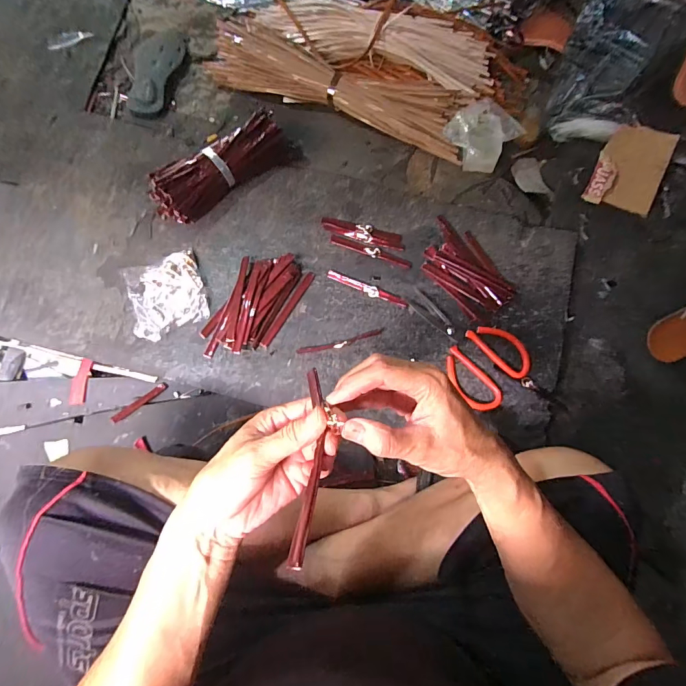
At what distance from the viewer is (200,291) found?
65.9cm

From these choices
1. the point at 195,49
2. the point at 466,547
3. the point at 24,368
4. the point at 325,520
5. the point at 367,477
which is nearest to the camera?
the point at 466,547

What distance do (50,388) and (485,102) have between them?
898 mm

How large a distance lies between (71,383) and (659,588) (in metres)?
0.93

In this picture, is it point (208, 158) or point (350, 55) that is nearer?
point (208, 158)

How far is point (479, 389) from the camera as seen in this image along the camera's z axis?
600 mm

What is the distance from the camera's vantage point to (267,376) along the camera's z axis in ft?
2.03

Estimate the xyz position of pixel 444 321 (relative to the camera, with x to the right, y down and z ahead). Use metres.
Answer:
(0.167, -0.036, 0.624)

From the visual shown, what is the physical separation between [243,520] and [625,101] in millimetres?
893

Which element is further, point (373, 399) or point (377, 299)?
point (377, 299)

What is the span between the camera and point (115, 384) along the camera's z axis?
2.077ft

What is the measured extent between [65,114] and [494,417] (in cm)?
94.5

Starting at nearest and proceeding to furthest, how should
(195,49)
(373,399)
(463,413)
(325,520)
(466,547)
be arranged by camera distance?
(463,413) < (373,399) < (466,547) < (325,520) < (195,49)

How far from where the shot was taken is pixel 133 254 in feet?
2.27

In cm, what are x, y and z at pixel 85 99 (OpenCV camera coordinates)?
(-49.9, -47.7, 78.8)

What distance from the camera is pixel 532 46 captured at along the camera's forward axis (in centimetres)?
83.0

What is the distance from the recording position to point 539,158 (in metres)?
0.75

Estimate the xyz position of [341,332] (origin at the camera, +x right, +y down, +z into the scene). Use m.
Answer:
(0.001, -0.018, 0.633)

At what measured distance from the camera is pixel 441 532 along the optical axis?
0.44 m

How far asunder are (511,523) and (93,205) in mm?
779

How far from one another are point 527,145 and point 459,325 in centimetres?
41.7

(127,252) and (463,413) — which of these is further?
(127,252)

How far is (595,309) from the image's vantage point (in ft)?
2.06
